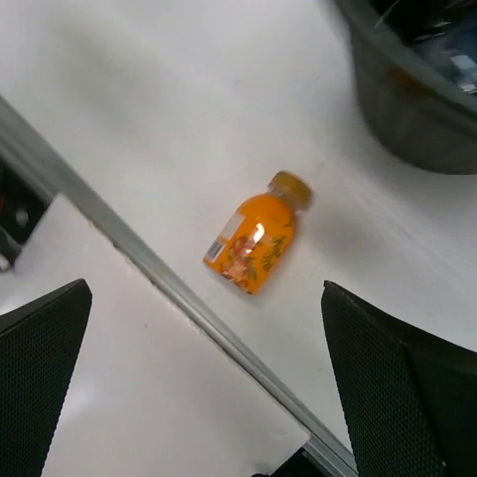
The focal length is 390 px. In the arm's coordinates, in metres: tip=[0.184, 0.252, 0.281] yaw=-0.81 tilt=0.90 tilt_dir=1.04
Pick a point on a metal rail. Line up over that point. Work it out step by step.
Metal rail: at (152, 269)
Spot straight below the gripper: (298, 253)
Gap right in the image ~ -0.170 m
Gap up in the image ~ -0.025 m
Image right, in the arm's axes = (cos(yaw), sin(yaw)) = (cos(-0.81), sin(-0.81)) = (0.689, -0.724)
Image up, in the arm's axes = (-sin(yaw), cos(yaw)) = (0.724, 0.689)
Move = gap right * image right + gap up * image up = -0.170 * (0.689, -0.724) + (-0.025) * (0.724, 0.689) = (-0.135, 0.106) m
New position = tip + move = (0.184, 0.252) + (-0.135, 0.106) = (0.049, 0.358) m
Distance to move = sqrt((-0.135)**2 + 0.106**2) = 0.172 m
Lined up before the move (within 0.02 m)? 0.172 >= 0.02, so no
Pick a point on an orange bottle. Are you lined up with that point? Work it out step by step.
Orange bottle: at (255, 238)
Spot straight below the gripper: (298, 253)
Gap right in the image ~ -0.029 m
Gap up in the image ~ 0.016 m
Image right, in the arm's axes = (cos(yaw), sin(yaw)) = (cos(-0.81), sin(-0.81)) = (0.689, -0.724)
Image up, in the arm's axes = (-sin(yaw), cos(yaw)) = (0.724, 0.689)
Move = gap right * image right + gap up * image up = -0.029 * (0.689, -0.724) + 0.016 * (0.724, 0.689) = (-0.008, 0.032) m
New position = tip + move = (0.184, 0.252) + (-0.008, 0.032) = (0.176, 0.284) m
Distance to move = sqrt((-0.008)**2 + 0.032**2) = 0.033 m
Lined up (within 0.02 m)? 0.033 >= 0.02, so no
